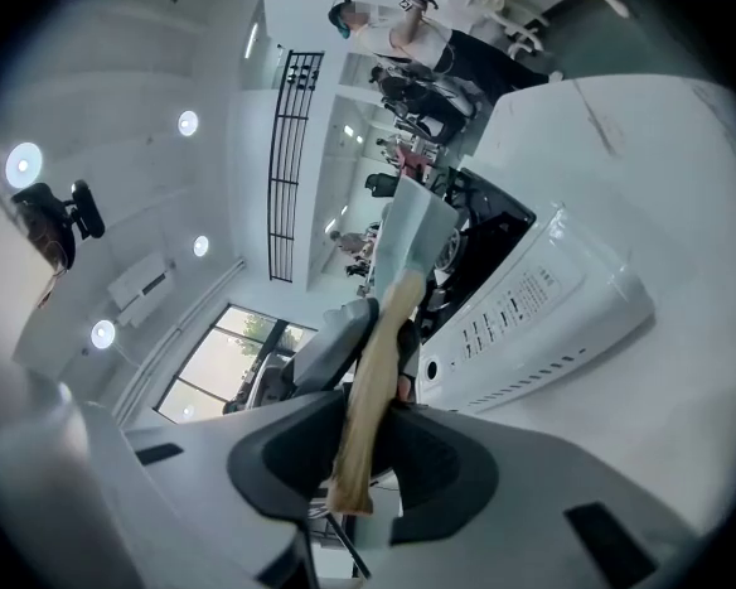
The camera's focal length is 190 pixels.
[request] camera to the handle at pixel (x=369, y=386) distance pls
Give it in meters.
[reply] around 0.09 meters
[request] Compute the norm of the vector from the surface at (x=444, y=131) to the handle at pixel (x=369, y=386). Give it in meters.
[reply] around 3.71 meters
[request] From where the camera sits, does the surface at (x=522, y=232) lie nearer than the surface at (x=209, y=239)? Answer yes or no.
[reply] yes
[request] What's the distance from my viewpoint to the surface at (x=444, y=131), in meters?
[reply] around 2.40 meters
[request] Tell me how far it is between the surface at (x=248, y=303) and the surface at (x=209, y=239). Give it in meters.
[reply] around 2.16 meters
[request] Which of the surface at (x=323, y=207) or the surface at (x=294, y=163) is the shorter distance from the camera?
[reply] the surface at (x=294, y=163)
